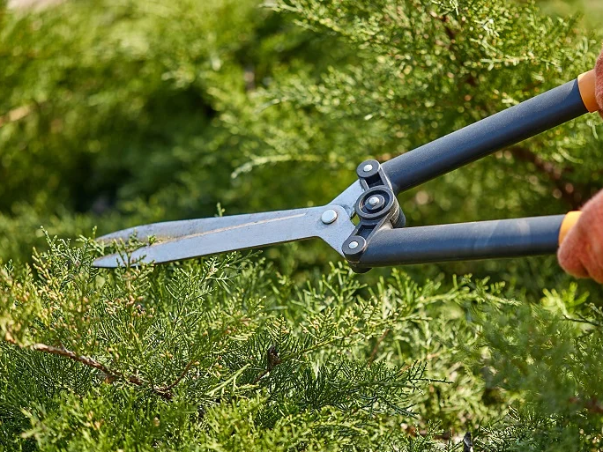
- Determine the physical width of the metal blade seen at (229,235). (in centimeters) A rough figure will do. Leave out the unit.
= 3
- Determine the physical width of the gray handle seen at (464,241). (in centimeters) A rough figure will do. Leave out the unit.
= 3
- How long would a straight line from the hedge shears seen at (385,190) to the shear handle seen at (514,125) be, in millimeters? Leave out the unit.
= 129
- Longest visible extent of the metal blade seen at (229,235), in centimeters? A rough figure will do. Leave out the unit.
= 25
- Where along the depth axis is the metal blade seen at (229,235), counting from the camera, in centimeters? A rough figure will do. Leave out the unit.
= 106
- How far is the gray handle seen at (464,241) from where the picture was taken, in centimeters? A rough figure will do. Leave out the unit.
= 93
